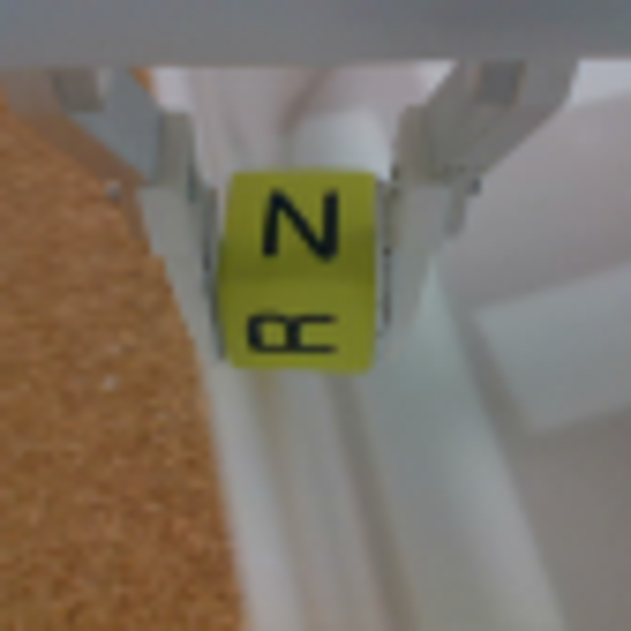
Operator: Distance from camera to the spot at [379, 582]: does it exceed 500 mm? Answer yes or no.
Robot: No
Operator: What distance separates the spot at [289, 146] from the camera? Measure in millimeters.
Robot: 316 mm or so.
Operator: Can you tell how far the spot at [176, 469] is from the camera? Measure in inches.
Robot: 11.0 in.
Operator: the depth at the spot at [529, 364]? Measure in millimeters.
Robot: Roughly 274 mm.
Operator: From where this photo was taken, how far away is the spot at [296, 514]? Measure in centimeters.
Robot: About 25.6 cm.
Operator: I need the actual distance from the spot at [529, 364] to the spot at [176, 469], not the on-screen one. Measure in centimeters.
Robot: approx 12.9 cm
